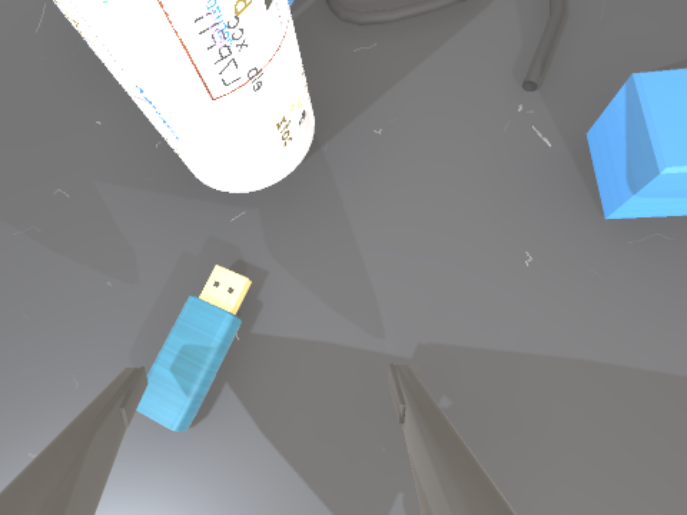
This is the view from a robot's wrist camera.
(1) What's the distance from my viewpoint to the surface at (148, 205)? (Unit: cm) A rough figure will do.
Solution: 15
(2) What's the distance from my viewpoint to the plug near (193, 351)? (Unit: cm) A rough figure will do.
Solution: 13
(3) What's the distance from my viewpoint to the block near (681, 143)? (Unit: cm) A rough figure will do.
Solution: 11
